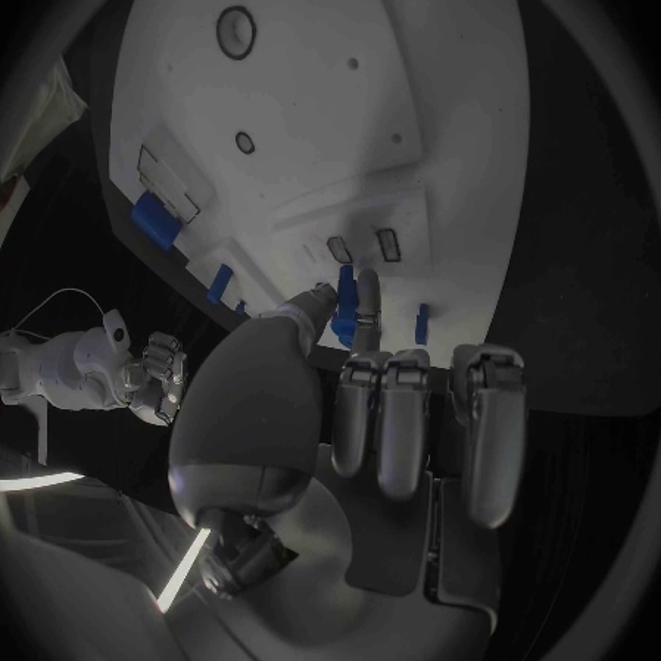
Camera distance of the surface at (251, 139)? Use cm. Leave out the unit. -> 8.7
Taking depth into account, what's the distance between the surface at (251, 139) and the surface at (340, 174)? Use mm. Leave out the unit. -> 54
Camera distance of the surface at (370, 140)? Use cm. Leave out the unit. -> 7.3
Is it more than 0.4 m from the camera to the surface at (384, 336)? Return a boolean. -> False
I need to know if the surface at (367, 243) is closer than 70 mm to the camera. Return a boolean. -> False
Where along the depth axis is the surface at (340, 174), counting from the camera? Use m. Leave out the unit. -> 0.092
